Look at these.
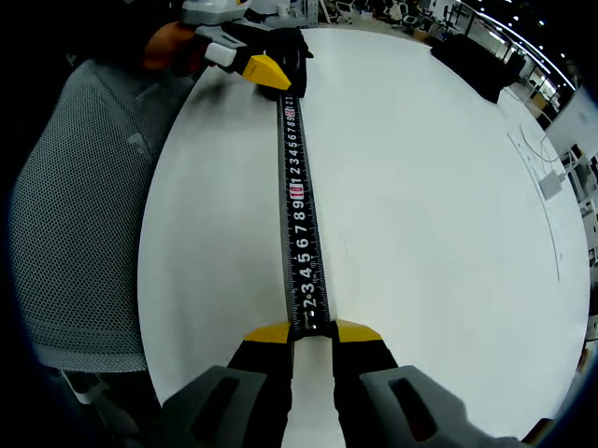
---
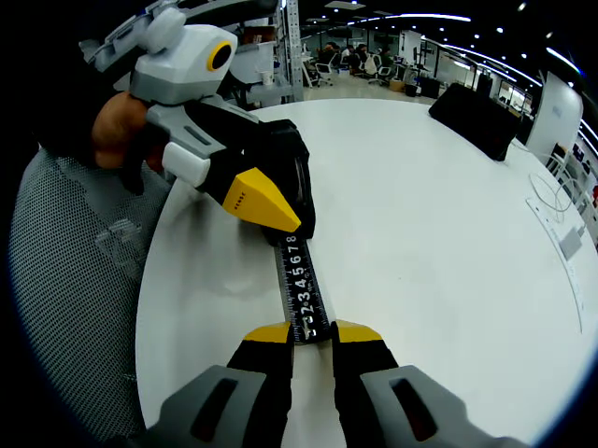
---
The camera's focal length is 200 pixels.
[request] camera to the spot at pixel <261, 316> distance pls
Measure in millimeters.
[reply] Somewhere near 129 millimetres.
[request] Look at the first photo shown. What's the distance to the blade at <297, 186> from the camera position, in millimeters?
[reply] Approximately 146 millimetres.
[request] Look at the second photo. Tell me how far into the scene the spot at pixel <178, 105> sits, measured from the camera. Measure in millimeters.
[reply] Its depth is about 108 millimetres.
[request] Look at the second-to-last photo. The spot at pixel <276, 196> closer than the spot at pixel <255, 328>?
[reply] Nope.
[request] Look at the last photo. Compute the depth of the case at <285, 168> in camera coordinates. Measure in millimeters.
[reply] The camera is 129 millimetres from the case at <285, 168>.
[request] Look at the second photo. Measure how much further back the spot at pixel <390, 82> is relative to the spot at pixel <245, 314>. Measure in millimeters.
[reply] Just about 2924 millimetres.
